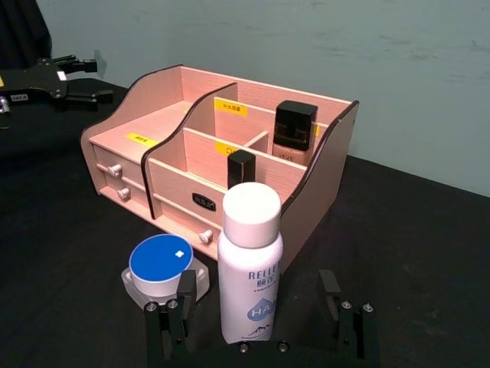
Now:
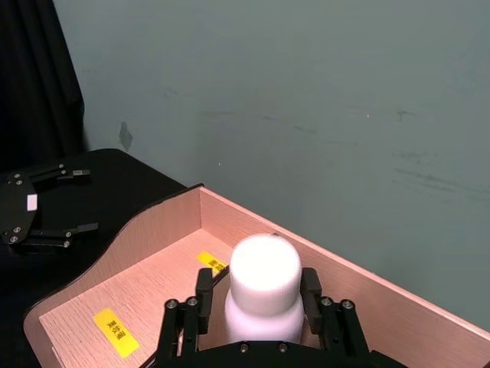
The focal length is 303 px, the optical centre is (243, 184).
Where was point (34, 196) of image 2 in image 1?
[62, 72]
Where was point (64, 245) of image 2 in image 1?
[93, 101]
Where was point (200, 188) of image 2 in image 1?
[181, 67]
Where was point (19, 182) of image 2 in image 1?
[47, 64]
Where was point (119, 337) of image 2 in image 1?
[144, 141]
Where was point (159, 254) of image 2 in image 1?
[157, 112]
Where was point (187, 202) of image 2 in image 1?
[173, 76]
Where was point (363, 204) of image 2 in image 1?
[296, 79]
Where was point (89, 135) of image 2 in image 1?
hidden
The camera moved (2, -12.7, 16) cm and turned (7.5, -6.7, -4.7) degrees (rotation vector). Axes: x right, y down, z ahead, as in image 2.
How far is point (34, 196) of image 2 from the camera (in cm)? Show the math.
Same point in image 1: (62, 72)
Lens distortion: small
With the camera's turn undone = (62, 72) rotated by (-7.5, 6.7, 4.7) degrees = (120, 109)
Shift in y = 109 - 196 = -87 px
Pixels from centre = 109 - 184 = -75 px
Depth = (focal length * move down - pixels from centre * move ahead) / shift = (303 * (-12.7) - (-75) * 16) / (-87) = (-3848.1 - (-1200)) / (-87) = -2648.1 / (-87) = 30.4 cm
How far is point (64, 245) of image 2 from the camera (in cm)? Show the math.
Same point in image 1: (93, 101)
Lens distortion: small
With the camera's turn undone = (93, 101) rotated by (-7.5, 6.7, 4.7) degrees = (143, 136)
Shift in y = 136 - 245 = -109 px
Pixels from centre = 136 - 184 = -48 px
Depth = (focal length * move down - pixels from centre * move ahead) / shift = (303 * (-12.7) - (-48) * 16) / (-109) = (-3848.1 - (-768)) / (-109) = -3080.1 / (-109) = 28.3 cm
